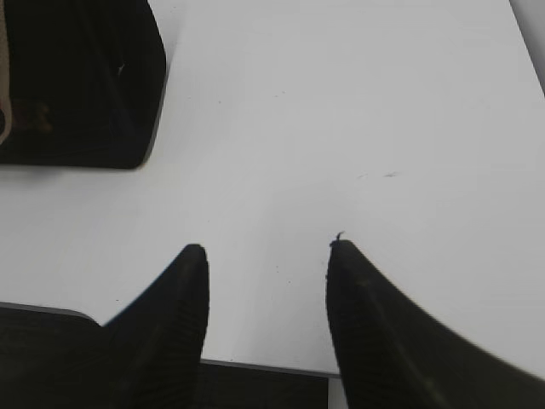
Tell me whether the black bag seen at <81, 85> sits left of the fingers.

Yes

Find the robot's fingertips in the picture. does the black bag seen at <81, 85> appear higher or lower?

The black bag seen at <81, 85> is higher in the picture.

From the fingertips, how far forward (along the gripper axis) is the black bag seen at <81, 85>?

9.2 inches in the pointing direction.

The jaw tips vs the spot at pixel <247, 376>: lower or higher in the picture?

In the picture, the jaw tips appear higher than the spot at pixel <247, 376>.

